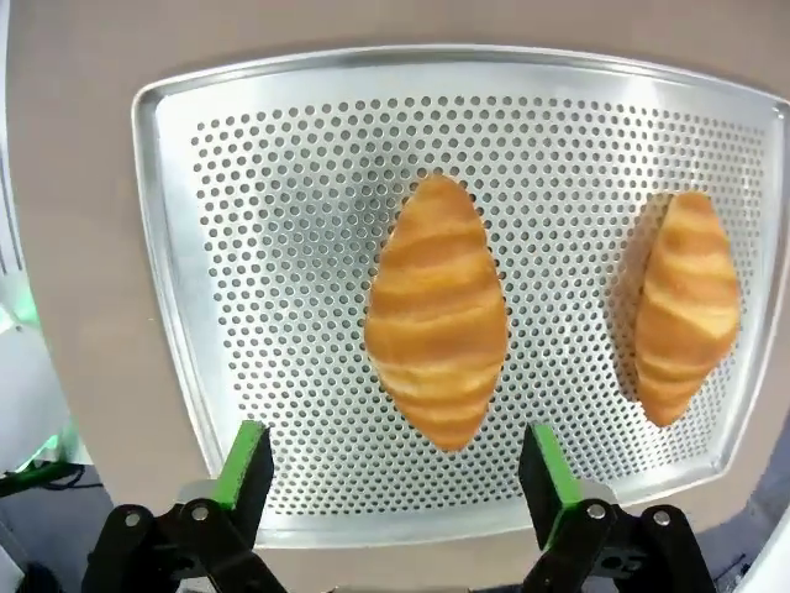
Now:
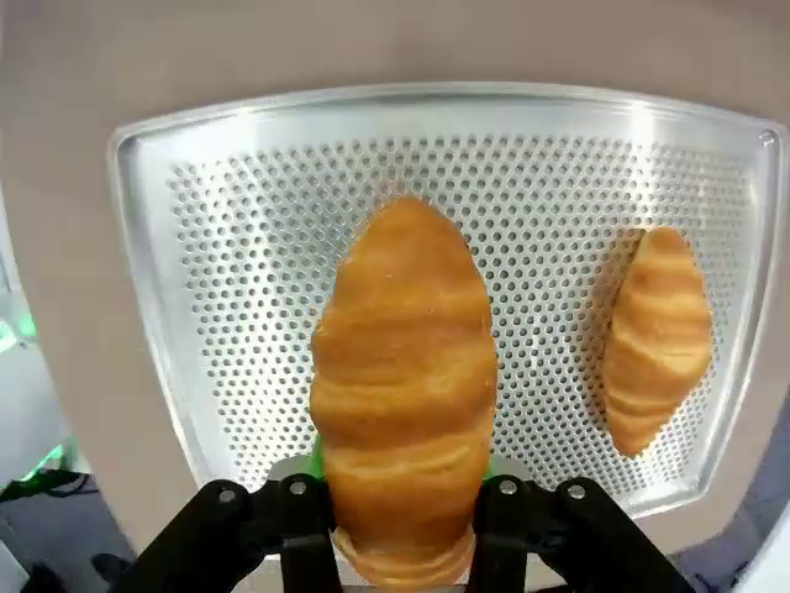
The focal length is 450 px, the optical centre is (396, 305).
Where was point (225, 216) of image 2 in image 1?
[248, 173]
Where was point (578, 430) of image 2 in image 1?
[608, 402]
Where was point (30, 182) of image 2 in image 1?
[38, 143]
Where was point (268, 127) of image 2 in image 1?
[298, 80]
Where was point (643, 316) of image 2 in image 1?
[675, 278]
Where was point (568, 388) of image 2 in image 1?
[600, 357]
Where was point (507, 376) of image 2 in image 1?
[541, 343]
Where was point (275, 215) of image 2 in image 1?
[304, 171]
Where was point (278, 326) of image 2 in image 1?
[302, 290]
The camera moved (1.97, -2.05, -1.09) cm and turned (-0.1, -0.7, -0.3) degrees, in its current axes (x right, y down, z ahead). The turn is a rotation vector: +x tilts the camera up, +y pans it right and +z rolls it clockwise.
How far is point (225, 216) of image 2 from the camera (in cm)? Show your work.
Match in image 1: (248, 173)
Lens distortion: too large to triangulate
Depth by eye ≈ 22.4 cm
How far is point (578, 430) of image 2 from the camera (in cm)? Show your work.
Match in image 1: (608, 402)
Lens distortion: too large to triangulate
Depth by eye ≈ 28.0 cm
